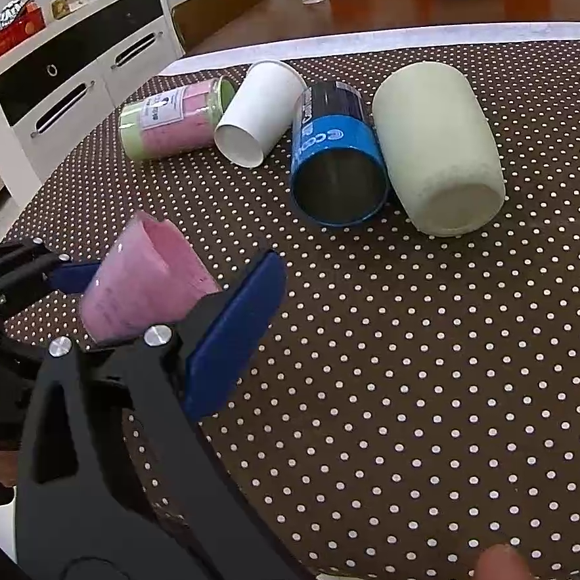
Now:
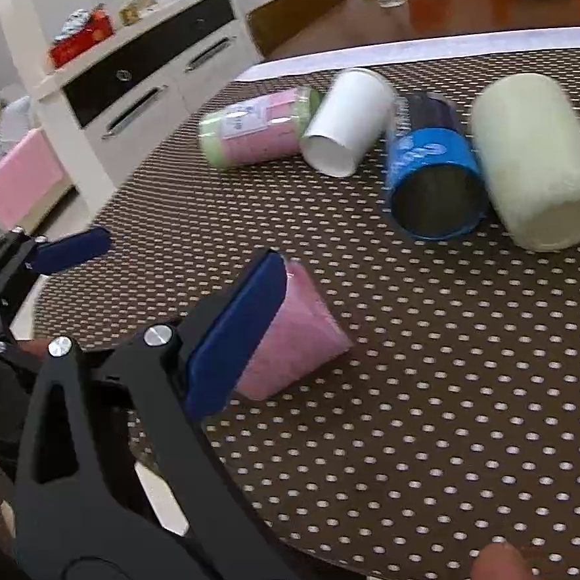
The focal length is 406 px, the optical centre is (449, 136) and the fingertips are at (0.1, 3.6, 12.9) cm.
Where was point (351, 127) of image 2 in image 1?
[262, 117]
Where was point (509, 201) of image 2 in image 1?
[408, 186]
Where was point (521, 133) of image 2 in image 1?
[422, 120]
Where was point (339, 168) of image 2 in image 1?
[249, 158]
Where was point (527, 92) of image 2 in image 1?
[429, 80]
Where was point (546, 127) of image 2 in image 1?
[447, 114]
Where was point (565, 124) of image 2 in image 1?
[466, 111]
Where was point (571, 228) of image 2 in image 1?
[471, 213]
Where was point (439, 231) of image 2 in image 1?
[343, 218]
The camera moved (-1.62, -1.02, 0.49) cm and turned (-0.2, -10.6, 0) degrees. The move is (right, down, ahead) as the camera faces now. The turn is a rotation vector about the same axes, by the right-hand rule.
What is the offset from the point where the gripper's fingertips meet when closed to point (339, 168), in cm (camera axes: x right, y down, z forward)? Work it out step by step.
Same point in image 1: (249, 158)
Lens distortion: too large to triangulate
Depth: about 35.9 cm
Right of the camera: about -10.0 cm
Down from the camera: about 2.9 cm
From the fingertips = (right, down, depth) - fingertips = (-10.0, 2.9, 35.9) - (0.1, 3.6, 12.9) = (-10.1, -0.7, 23.0) cm
Would the fingertips close on that exact spot? no
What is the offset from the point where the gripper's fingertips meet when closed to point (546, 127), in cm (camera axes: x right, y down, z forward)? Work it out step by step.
Same point in image 1: (447, 114)
Lens distortion: too large to triangulate
Depth: about 24.9 cm
Right of the camera: about 6.1 cm
Down from the camera: about -0.5 cm
From the fingertips = (right, down, depth) - fingertips = (6.1, -0.5, 24.9) - (0.1, 3.6, 12.9) = (6.0, -4.1, 12.0) cm
Would the fingertips close on that exact spot? no
